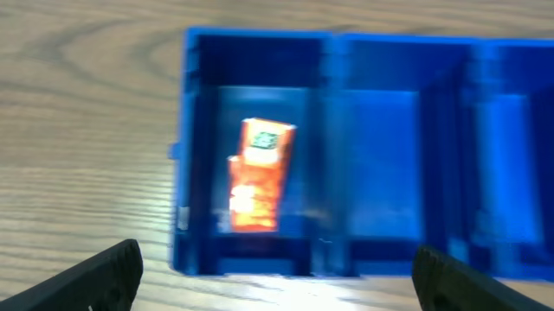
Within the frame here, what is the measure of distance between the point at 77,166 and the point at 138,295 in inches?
5.02

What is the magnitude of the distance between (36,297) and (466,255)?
0.762 ft

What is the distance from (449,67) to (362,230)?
0.479 ft

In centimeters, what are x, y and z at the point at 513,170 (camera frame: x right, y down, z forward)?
(21.8, 1.3, 25.0)

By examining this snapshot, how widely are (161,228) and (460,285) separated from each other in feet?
0.748

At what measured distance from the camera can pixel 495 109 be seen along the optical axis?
0.177 meters

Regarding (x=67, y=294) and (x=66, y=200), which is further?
(x=66, y=200)

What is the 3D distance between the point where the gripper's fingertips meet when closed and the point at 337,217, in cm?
7.9

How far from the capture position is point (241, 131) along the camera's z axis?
0.253 meters

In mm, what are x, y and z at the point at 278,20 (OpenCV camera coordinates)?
(7, -134, 275)

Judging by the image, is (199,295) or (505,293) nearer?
(505,293)

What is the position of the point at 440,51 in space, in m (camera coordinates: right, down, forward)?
(0.116, -0.072, 0.191)

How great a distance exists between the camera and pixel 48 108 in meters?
0.260

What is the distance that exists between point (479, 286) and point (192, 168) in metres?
0.153

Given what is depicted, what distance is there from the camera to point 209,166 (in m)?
0.231

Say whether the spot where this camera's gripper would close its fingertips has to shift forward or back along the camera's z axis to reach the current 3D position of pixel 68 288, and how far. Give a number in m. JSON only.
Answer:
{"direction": "back", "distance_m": 0.028}

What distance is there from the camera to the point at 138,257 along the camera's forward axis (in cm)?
9.9

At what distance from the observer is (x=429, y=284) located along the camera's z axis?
8.1 cm

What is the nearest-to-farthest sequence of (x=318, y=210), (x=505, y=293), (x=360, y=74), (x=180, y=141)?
(x=505, y=293) → (x=180, y=141) → (x=318, y=210) → (x=360, y=74)

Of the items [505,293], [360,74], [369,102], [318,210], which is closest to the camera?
[505,293]

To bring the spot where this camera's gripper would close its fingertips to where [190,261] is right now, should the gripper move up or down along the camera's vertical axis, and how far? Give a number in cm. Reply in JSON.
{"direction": "down", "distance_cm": 3.6}

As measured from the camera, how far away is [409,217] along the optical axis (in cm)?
24.5

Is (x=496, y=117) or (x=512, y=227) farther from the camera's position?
(x=512, y=227)

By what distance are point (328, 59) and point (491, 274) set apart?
16.8 cm

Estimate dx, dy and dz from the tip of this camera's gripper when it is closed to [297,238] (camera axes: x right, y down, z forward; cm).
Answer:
(2.2, 3.4, 14.4)

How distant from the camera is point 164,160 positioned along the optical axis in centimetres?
25.4

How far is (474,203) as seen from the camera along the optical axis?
0.184 meters
